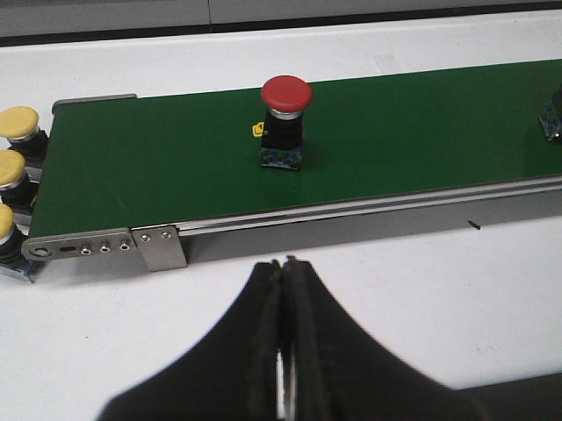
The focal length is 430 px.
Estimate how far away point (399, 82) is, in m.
0.447
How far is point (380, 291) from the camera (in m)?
0.384
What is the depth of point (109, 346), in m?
0.352
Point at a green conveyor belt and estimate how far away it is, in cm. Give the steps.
Position in the image: (147, 161)
Endpoints: (43, 171), (537, 120)
Size in pixels = sqrt((537 - 43)^2 + (171 - 120)^2) = 497 px
Physical size ≈ 45.0 cm
Distance from the camera = focal length * physical size / size in pixels = 430 * 45.0 / 497 = 38.9 cm
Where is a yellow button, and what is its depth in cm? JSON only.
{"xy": [18, 120], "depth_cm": 39.4}
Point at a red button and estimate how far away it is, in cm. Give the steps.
Position in the image: (285, 94)
Endpoints: (261, 94), (312, 94)
Size in pixels = 312 - 261 = 51 px
Physical size ≈ 3.9 cm
Distance from the camera = focal length * physical size / size in pixels = 430 * 3.9 / 51 = 32.9 cm
